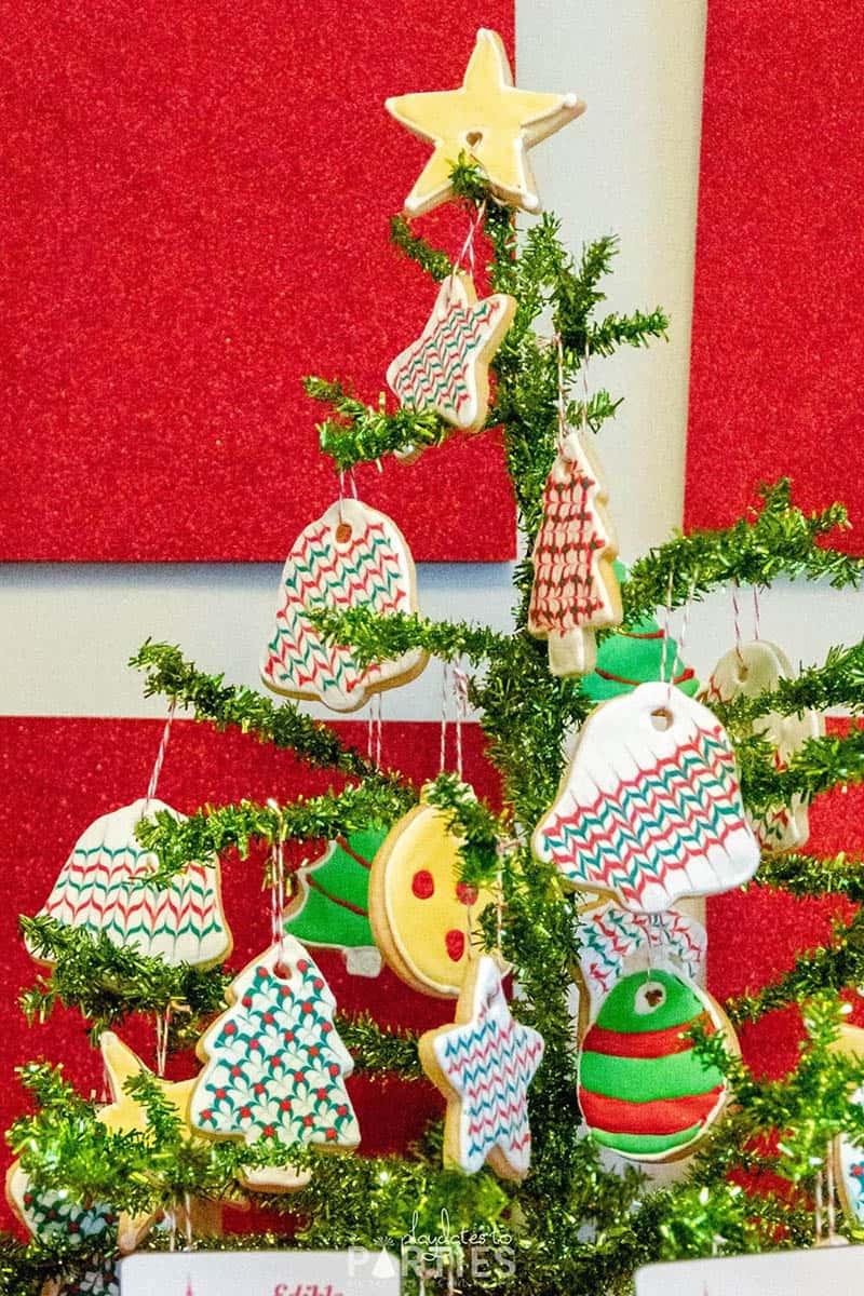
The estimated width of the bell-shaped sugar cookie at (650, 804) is 3.3 in.
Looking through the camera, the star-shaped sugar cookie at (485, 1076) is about 30.2 in away.
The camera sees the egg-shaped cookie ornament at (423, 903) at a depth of 33.3 in.
